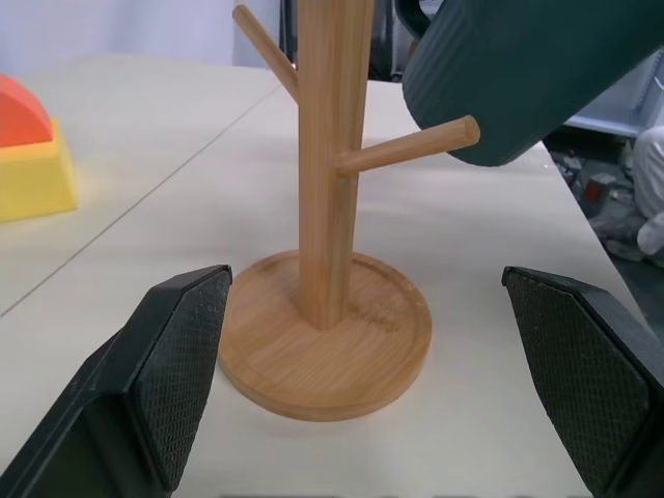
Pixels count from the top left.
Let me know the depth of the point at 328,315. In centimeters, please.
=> 22.2 centimeters.
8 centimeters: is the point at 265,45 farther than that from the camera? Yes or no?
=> Yes.
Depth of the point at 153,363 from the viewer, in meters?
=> 0.062 meters.
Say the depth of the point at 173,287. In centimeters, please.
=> 7.7 centimeters.
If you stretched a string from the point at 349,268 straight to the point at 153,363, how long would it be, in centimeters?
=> 15.6 centimeters.
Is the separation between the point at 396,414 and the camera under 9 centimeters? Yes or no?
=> No.
